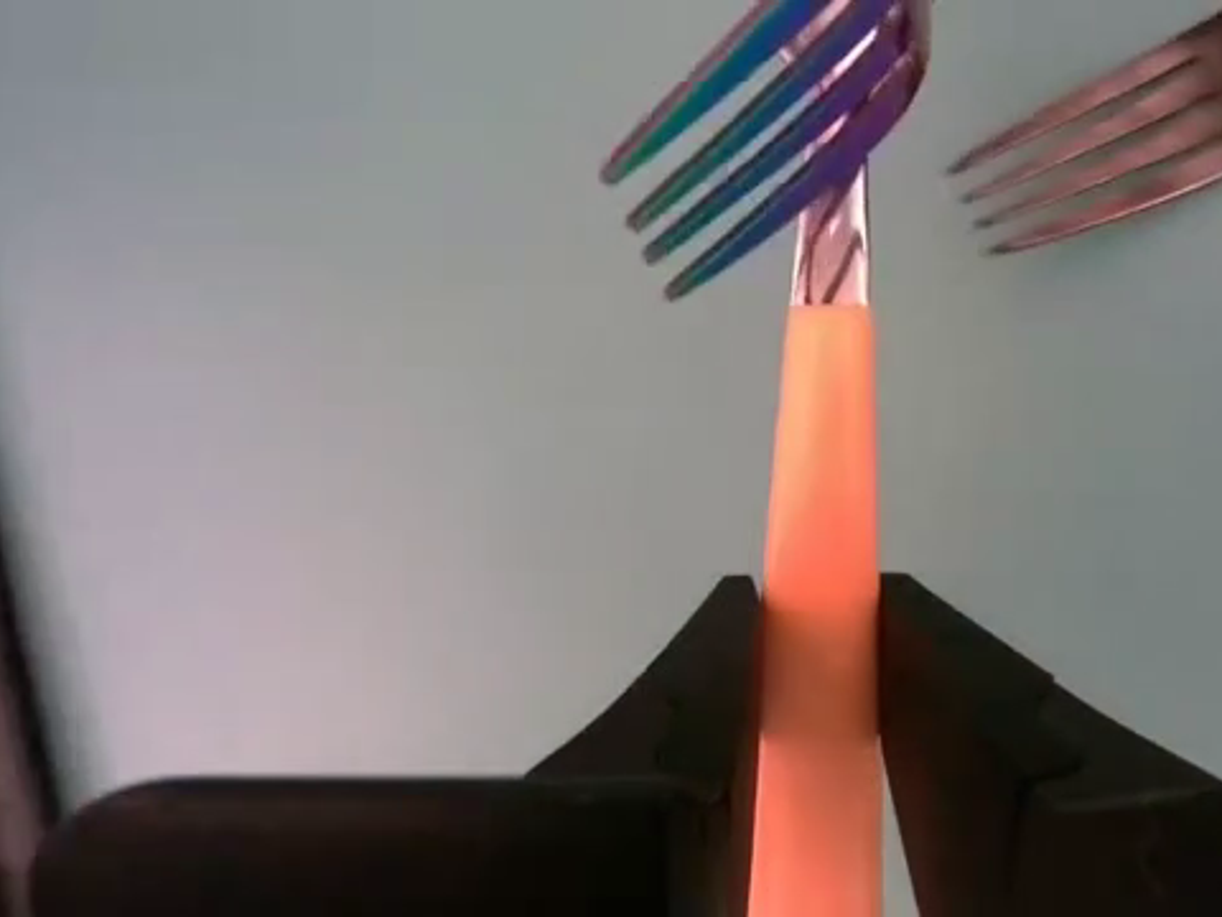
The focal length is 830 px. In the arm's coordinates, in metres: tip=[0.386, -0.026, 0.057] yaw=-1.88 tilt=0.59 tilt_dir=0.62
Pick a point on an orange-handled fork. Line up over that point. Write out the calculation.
Orange-handled fork: at (818, 510)
Going straight down, the gripper lands at: (943, 557)
Gap right in the picture ≈ 0.006 m, after correcting for the viewing angle (in raw pixels, the point is left of the landing spot)
Gap up in the picture ≈ 0.014 m
Picture right, in the arm's axes = (cos(yaw), sin(yaw)) = (cos(-1.88), sin(-1.88)) = (-0.304, -0.953)
Picture up, in the arm's axes = (-sin(yaw), cos(yaw)) = (0.953, -0.304)
Move = gap right × picture right + gap up × picture up = 0.006 × (-0.304, -0.953) + 0.014 × (0.953, -0.304) = (0.012, -0.010) m
New position = tip + move = (0.386, -0.026) + (0.012, -0.010) = (0.398, -0.036) m
Length of the move = √(0.012² + (-0.010)²) = 0.016 m
Already lined up (within 0.02 m)? 0.016 < 0.02, so yes
